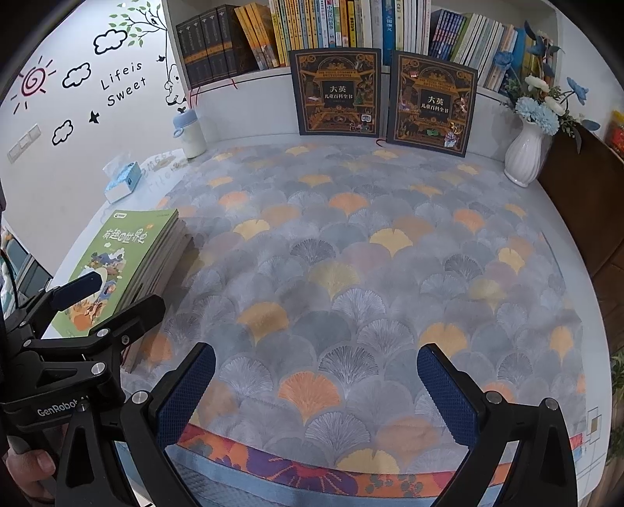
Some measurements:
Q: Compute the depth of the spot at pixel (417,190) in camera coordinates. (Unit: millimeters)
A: Roughly 363mm from the viewpoint.
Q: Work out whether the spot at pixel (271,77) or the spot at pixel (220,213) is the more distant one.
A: The spot at pixel (271,77), I'd say.
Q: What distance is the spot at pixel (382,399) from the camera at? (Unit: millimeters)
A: Roughly 195mm from the viewpoint.
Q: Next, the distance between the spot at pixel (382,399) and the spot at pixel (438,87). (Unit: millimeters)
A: Roughly 582mm.
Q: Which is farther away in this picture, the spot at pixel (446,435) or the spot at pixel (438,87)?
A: My answer is the spot at pixel (438,87).
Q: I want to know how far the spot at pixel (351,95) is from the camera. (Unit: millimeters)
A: Close to 428mm.
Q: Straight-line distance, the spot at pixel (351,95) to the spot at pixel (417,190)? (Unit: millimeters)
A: Around 288mm.
